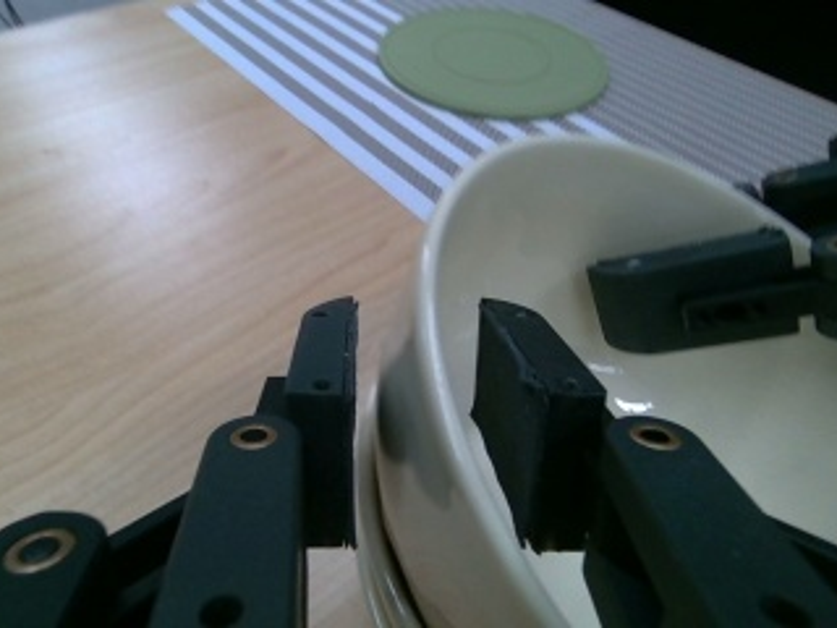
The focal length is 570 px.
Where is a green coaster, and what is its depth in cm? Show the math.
Pixel: (498, 64)
Endpoints: (378, 55), (604, 71)
Size in pixels = sqrt((604 - 378)^2 + (71 - 55)^2) = 227 px
Real size ≈ 15.7 cm
Depth = focal length * real size / size in pixels = 570 * 15.7 / 227 = 39.4 cm
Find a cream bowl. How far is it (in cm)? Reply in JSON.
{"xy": [801, 401], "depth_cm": 13.4}
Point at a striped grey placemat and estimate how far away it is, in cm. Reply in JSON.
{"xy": [689, 105], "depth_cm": 37.1}
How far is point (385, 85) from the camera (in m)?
0.38
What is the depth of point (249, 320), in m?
0.24
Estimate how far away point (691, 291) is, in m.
0.10
